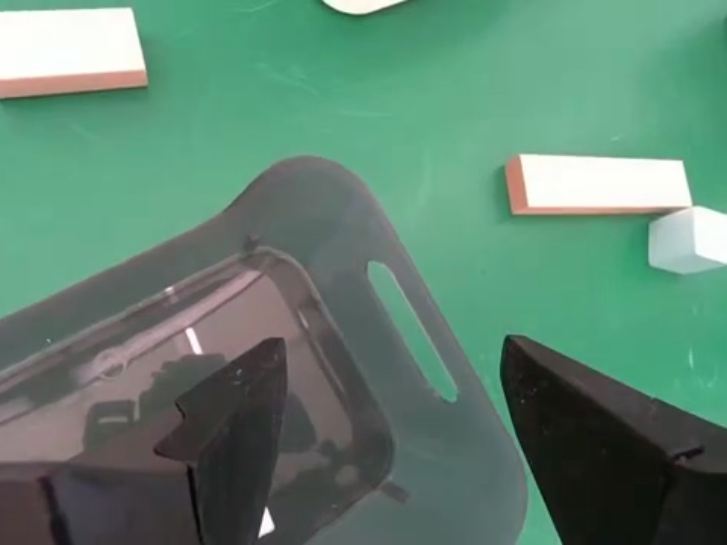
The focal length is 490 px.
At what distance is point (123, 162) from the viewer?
0.210m

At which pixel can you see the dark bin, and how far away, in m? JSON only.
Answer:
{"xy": [315, 324], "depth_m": 0.225}

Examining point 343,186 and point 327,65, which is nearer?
point 343,186

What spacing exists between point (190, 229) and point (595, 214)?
9.02 inches

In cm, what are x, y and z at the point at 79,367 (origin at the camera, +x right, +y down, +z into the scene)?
(-11.3, 3.8, 19.0)

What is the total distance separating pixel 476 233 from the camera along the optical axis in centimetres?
26.4

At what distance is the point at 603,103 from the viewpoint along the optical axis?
314 millimetres

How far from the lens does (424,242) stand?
0.828 feet

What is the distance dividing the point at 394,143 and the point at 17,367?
19.7 centimetres

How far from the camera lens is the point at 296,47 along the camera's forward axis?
24.8 centimetres

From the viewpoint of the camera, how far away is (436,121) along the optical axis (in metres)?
0.269

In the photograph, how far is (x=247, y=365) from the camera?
0.087 meters

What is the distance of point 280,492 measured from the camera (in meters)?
0.206

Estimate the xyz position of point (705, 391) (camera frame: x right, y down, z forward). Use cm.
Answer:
(20.4, 7.1, 29.7)

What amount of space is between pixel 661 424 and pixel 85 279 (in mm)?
202

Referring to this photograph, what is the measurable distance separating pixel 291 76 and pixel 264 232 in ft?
0.277

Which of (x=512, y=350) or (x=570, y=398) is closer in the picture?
(x=570, y=398)

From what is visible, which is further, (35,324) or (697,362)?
(697,362)
